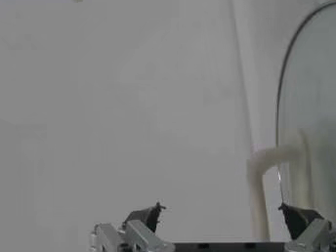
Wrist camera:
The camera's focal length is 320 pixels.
Please report the distance between the lens and the point at (274, 107). Report lengths in centimeters. Leave out the unit. 36.3
Please report the distance between the lens and the point at (274, 182). Report lengths in centimeters. Leave out the unit. 39.8
Please report the distance between the lens and the point at (70, 35). Report lengths in centimeters. Leave out the unit. 57.0
Please report the distance between the lens and the point at (331, 13). Report lengths in centimeters. Leave out the unit. 20.6
Please report the distance between the lens and the point at (41, 234). Report lengths in centimeters. Leave out the unit. 56.9
Please report the distance between the lens and the point at (318, 132). Report lengths in centimeters. Leave out the unit. 24.5
